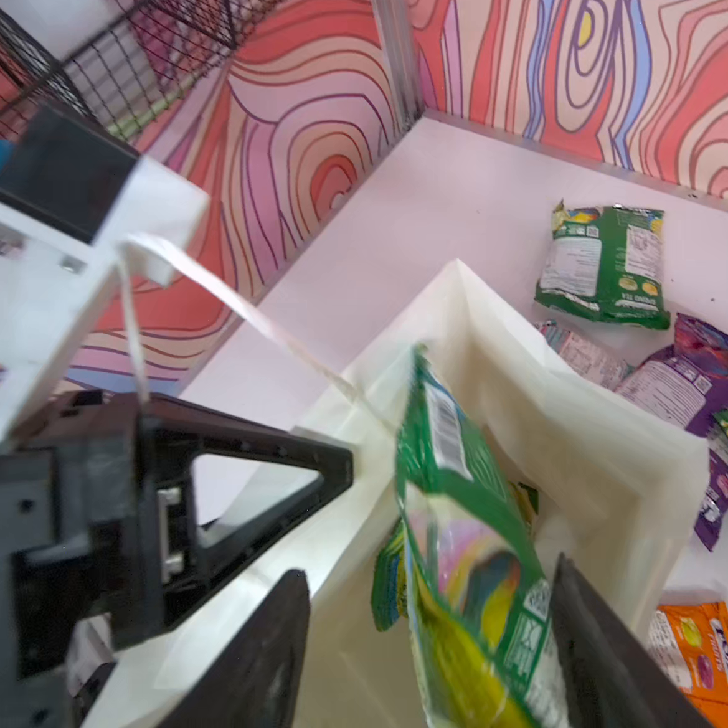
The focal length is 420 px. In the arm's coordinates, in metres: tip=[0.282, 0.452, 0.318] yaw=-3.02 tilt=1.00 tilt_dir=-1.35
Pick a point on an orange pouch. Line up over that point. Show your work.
Orange pouch: at (693, 651)
Spot straight below the gripper: (483, 612)
Error right in the picture ≈ 0.146 m
Error up in the picture ≈ -0.022 m
Picture right, in the arm's axes = (cos(yaw), sin(yaw)) = (cos(-3.02), sin(-3.02)) = (-0.993, -0.121)
Picture up, in the arm's axes = (-sin(yaw), cos(yaw)) = (0.121, -0.993)
Move = error right · picture right + error up · picture up = 0.146 · (-0.993, -0.121) + (-0.022) · (0.121, -0.993) = (-0.148, 0.004) m
New position = tip + move = (0.282, 0.452) + (-0.148, 0.004) = (0.134, 0.456) m
Distance to move = √((-0.148)² + 0.004²) = 0.148 m
Already lined up (within 0.02 m)? 0.148 ≥ 0.02, so no
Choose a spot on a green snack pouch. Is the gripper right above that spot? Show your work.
Green snack pouch: at (602, 274)
Spot straight below the gripper: (483, 612)
Error right in the picture ≈ 0.145 m
Error up in the picture ≈ 0.291 m
Picture right, in the arm's axes = (cos(yaw), sin(yaw)) = (cos(-3.02), sin(-3.02)) = (-0.993, -0.121)
Picture up, in the arm's axes = (-sin(yaw), cos(yaw)) = (0.121, -0.993)
Move = error right · picture right + error up · picture up = 0.145 · (-0.993, -0.121) + 0.291 · (0.121, -0.993) = (-0.109, -0.307) m
New position = tip + move = (0.282, 0.452) + (-0.109, -0.307) = (0.173, 0.145) m
Distance to move = √((-0.109)² + (-0.307)²) = 0.326 m
Lined up (within 0.02 m)? 0.326 ≥ 0.02, so no
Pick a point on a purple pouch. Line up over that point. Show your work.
Purple pouch: at (702, 376)
Spot straight below the gripper: (483, 612)
Error right in the picture ≈ 0.199 m
Error up in the picture ≈ 0.165 m
Picture right, in the arm's axes = (cos(yaw), sin(yaw)) = (cos(-3.02), sin(-3.02)) = (-0.993, -0.121)
Picture up, in the arm's axes = (-sin(yaw), cos(yaw)) = (0.121, -0.993)
Move = error right · picture right + error up · picture up = 0.199 · (-0.993, -0.121) + 0.165 · (0.121, -0.993) = (-0.178, -0.188) m
New position = tip + move = (0.282, 0.452) + (-0.178, -0.188) = (0.104, 0.264) m
Distance to move = √((-0.178)² + (-0.188)²) = 0.259 m
Already lined up (within 0.02 m)? 0.259 ≥ 0.02, so no
